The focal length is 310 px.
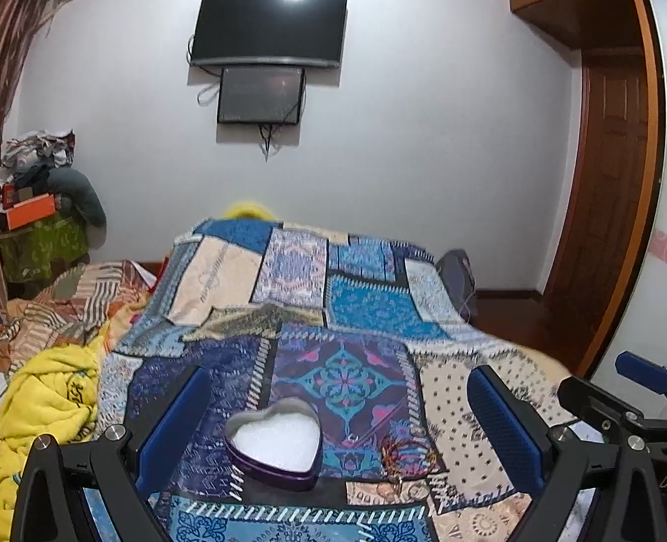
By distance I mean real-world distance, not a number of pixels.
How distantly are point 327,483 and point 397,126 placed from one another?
1.584 metres

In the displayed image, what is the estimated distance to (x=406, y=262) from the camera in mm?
895

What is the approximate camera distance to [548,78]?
54.69 inches

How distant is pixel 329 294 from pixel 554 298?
1.964 m

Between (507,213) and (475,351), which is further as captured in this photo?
(507,213)

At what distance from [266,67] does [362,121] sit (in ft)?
1.819

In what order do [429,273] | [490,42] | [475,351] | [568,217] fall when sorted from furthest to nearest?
[568,217] → [490,42] → [429,273] → [475,351]

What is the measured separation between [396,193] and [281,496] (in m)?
1.569

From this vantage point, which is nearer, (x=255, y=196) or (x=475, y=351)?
(x=475, y=351)

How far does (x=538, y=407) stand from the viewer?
0.981ft

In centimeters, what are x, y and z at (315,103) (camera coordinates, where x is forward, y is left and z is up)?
(135.3, 9.0, 83.1)

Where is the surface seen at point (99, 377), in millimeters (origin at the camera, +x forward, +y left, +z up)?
(353, 367, -162)

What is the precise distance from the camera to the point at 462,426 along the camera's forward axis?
337 millimetres

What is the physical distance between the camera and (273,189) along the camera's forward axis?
1503mm

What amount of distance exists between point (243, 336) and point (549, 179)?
2.204 metres

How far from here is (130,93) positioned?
1.143 metres

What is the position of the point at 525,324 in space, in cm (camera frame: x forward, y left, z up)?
(171.9, -127.1, -34.7)

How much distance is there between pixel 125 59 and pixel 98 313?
1.361 metres

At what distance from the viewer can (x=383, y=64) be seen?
4.283ft

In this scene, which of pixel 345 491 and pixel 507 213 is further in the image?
pixel 507 213

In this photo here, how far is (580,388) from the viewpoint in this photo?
0.360 ft

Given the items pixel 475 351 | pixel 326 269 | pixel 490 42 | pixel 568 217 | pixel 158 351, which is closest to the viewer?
pixel 158 351

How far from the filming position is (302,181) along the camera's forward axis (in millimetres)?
1509
